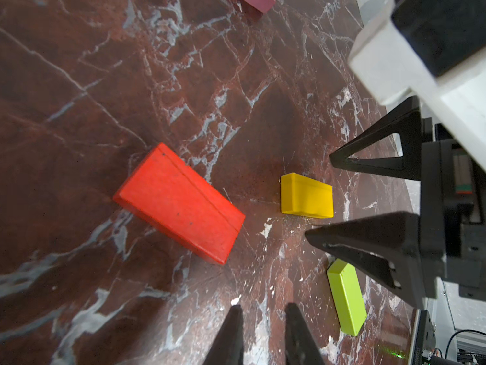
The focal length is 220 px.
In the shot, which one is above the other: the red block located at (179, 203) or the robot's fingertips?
the red block located at (179, 203)
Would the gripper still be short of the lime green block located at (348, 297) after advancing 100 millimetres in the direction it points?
no
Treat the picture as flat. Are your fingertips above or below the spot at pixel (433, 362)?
above
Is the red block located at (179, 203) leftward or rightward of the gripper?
left
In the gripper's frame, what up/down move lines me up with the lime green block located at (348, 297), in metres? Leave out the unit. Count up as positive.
-0.086
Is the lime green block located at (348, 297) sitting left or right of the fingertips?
right
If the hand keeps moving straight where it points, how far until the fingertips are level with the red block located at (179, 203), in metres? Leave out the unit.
0.028
